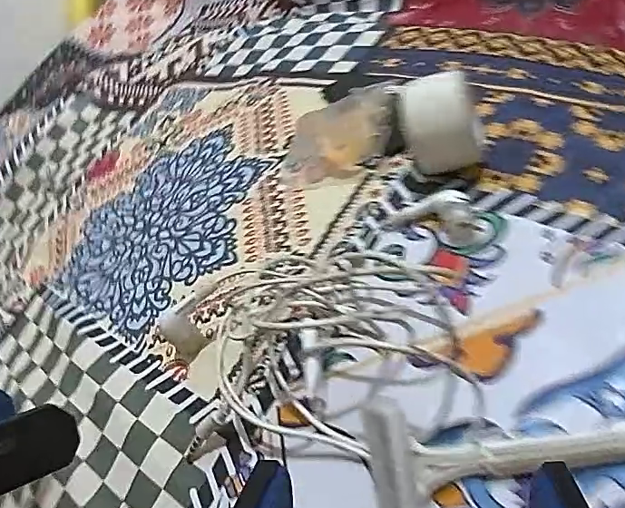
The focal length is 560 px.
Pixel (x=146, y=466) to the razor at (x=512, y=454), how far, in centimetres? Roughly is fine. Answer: Roughly 12 centimetres
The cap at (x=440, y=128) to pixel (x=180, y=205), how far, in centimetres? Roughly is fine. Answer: Roughly 14 centimetres
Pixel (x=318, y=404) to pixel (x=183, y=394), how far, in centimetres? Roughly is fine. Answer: Roughly 6 centimetres
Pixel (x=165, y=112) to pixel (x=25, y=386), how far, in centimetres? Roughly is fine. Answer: Roughly 19 centimetres
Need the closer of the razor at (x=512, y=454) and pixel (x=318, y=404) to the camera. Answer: The razor at (x=512, y=454)
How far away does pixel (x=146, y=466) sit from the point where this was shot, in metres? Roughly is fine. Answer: Roughly 0.18 metres
